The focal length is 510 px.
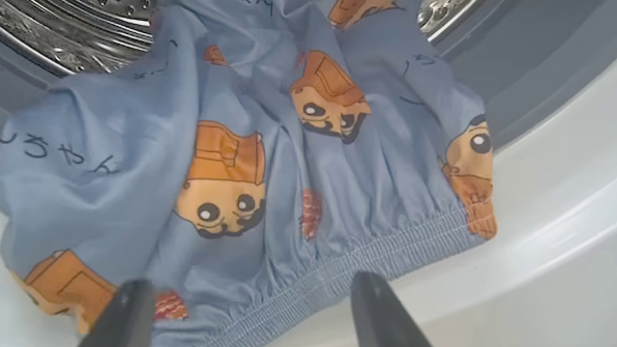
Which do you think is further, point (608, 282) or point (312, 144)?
point (608, 282)

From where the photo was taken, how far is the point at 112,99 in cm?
18.1

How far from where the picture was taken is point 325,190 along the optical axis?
7.46 inches

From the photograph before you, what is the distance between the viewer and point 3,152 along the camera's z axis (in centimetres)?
15.5

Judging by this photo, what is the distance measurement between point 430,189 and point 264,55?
118 millimetres

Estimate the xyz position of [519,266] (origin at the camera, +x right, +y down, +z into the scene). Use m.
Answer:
(0.108, 0.049, 0.265)

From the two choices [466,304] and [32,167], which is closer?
[32,167]

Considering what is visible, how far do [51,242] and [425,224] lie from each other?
130 mm

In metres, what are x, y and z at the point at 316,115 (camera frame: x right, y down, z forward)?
(0.002, -0.022, 0.204)

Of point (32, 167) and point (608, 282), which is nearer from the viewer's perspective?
point (32, 167)

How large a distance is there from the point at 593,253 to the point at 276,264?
0.168 m

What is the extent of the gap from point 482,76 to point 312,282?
11.6 centimetres

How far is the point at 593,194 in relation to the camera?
0.844ft

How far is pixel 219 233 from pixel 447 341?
16.4 centimetres

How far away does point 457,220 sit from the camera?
188 millimetres

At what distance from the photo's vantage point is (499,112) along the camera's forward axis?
21.5 cm

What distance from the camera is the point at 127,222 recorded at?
0.555 feet

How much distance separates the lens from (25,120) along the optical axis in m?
0.164

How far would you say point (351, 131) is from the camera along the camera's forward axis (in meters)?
0.201

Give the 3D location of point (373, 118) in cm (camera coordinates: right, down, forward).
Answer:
(2.5, -2.1, 20.5)

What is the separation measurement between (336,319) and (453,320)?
66mm
